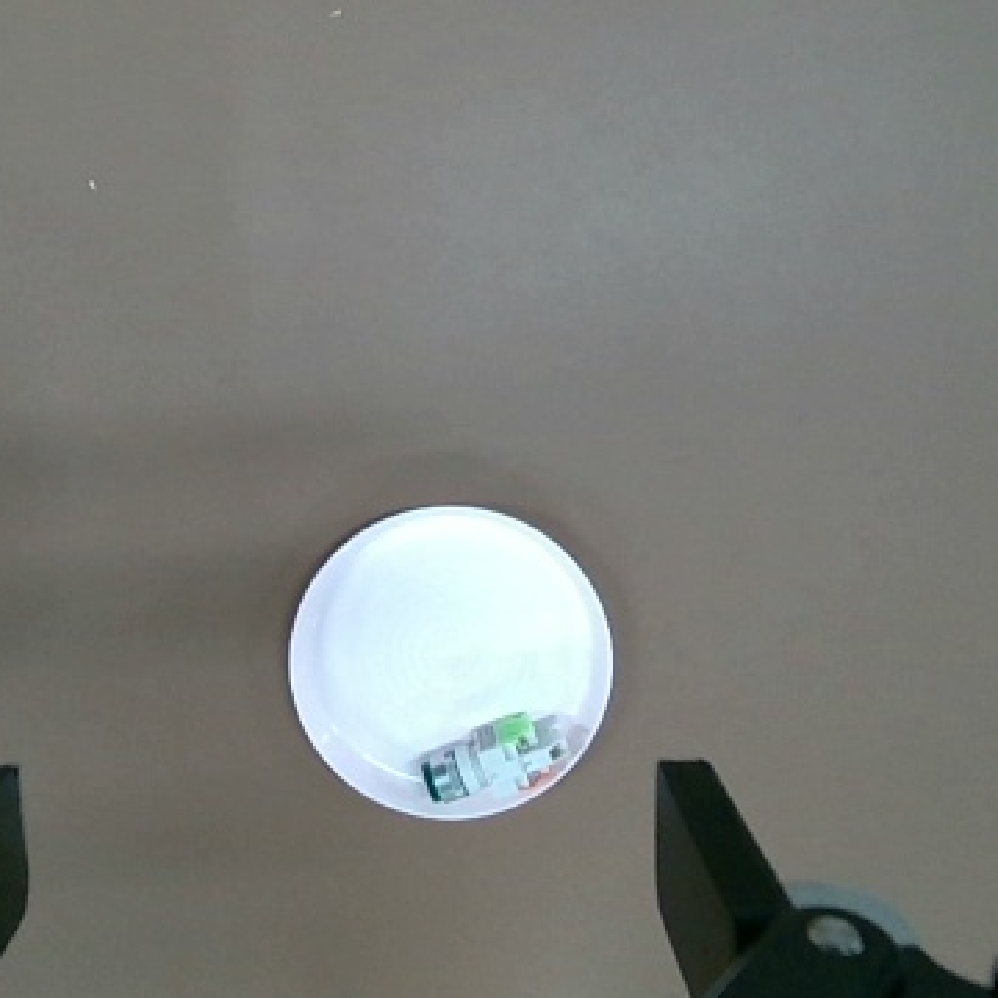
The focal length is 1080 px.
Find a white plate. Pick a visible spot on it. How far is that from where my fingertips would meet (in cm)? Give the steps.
Where the fingertips would meet: at (340, 783), depth ~ 16.4 cm
White plate: at (419, 638), depth ~ 61.9 cm
Forward = object depth - fingertip depth = 61.9 - 16.4 = 45.5 cm
Right of the fingertips ~ 1.6 cm
Down from the fingertips ~ 8.2 cm
Straight-line distance = sqrt(forward**2 + right**2 + down**2) = sqrt(45.5**2 + 1.6**2 + 8.2**2) = 46.3 cm
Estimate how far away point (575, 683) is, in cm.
62.0
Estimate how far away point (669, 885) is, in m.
0.140
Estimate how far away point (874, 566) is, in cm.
61.8
